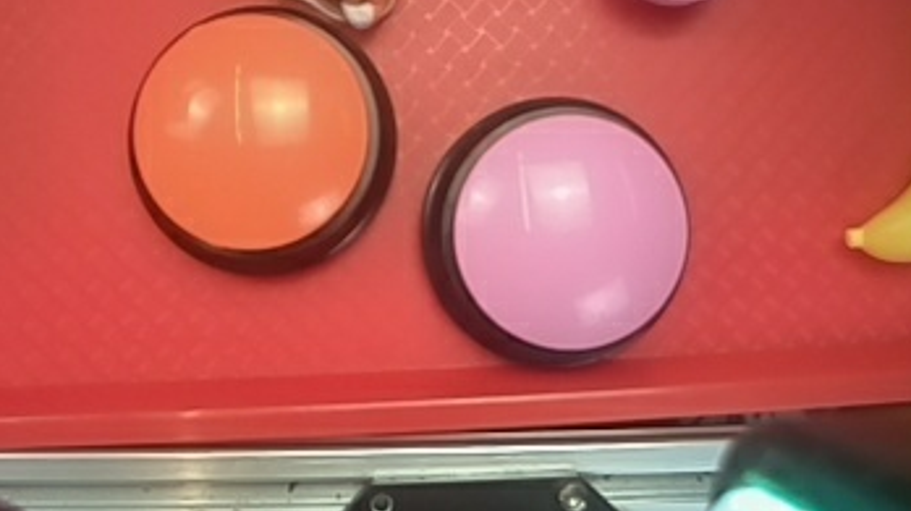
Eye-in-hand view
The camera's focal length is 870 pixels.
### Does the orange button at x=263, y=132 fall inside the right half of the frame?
no

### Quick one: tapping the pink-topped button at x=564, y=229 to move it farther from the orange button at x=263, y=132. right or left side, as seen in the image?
left

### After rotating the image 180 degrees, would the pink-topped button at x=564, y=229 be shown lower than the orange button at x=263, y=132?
no

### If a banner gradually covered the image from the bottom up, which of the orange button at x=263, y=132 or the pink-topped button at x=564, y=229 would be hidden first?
the pink-topped button

